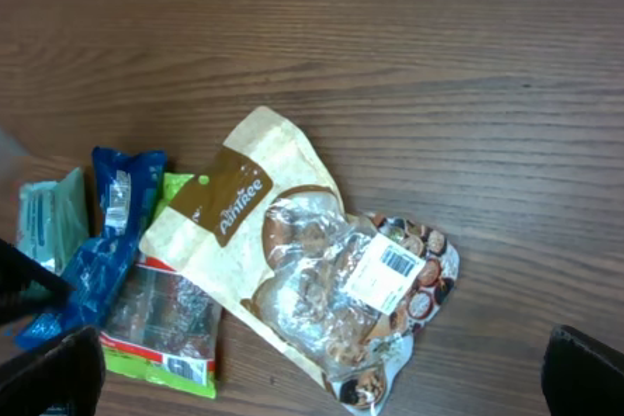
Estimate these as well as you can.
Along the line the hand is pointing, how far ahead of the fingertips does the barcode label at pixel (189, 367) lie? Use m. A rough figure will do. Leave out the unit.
0.20
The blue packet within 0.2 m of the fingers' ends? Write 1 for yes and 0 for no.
0
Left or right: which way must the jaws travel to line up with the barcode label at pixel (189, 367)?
left
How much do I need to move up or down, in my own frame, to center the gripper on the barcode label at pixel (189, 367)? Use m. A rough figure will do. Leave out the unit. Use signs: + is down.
0.22
